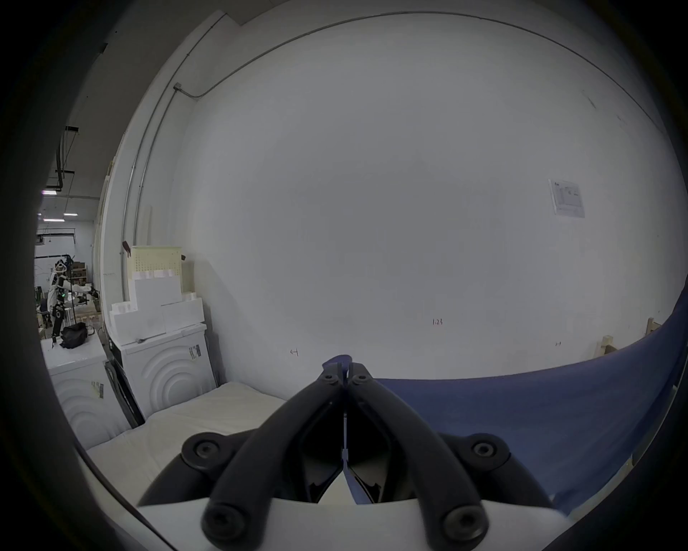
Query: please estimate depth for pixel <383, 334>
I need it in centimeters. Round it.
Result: From the viewpoint of this photo, pixel <383, 334> is 79 centimeters away.
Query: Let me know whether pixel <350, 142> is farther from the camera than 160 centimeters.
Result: nope
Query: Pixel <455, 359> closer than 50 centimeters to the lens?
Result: nope
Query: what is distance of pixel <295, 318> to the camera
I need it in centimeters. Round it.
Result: The depth of pixel <295, 318> is 92 centimeters.
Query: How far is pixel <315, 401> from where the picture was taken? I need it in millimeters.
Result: The distance between the lens and pixel <315, 401> is 71 millimeters.
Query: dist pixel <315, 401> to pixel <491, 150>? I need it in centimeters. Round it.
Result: Measured point to point, pixel <315, 401> and pixel <491, 150> are 98 centimeters apart.
